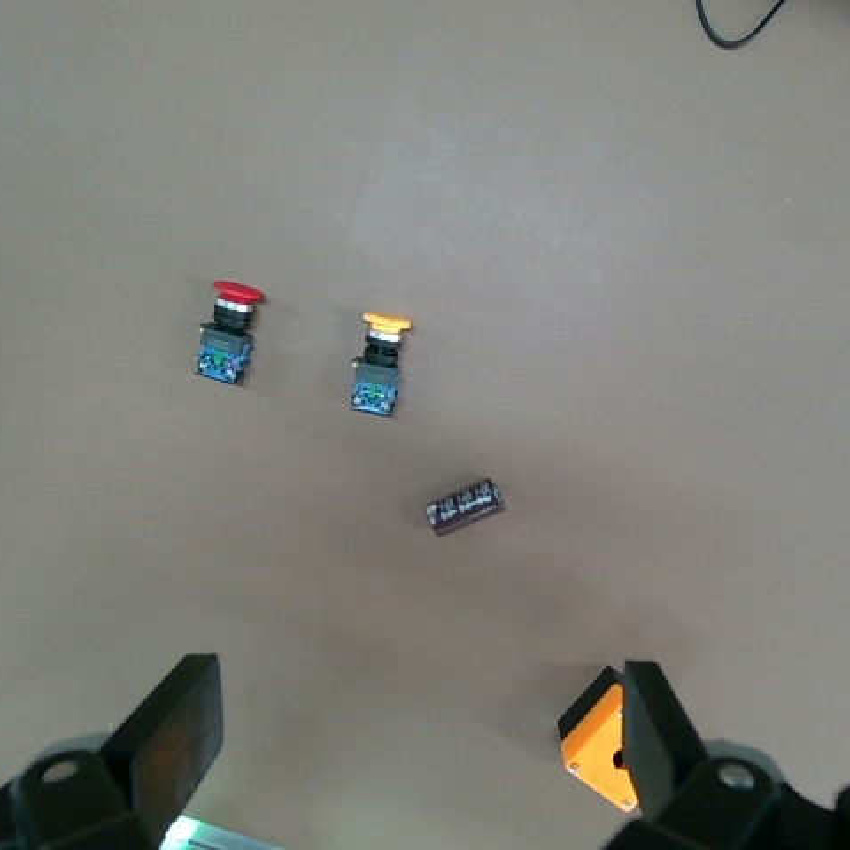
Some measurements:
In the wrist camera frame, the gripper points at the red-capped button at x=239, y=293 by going up.
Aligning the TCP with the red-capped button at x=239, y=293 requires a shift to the left.
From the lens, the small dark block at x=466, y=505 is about 22.7 in away.
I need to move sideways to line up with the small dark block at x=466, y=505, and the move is 0.3 in to the right.
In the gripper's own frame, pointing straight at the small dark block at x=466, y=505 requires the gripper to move down.
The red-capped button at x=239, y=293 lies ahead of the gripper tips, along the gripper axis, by 15.6 in.
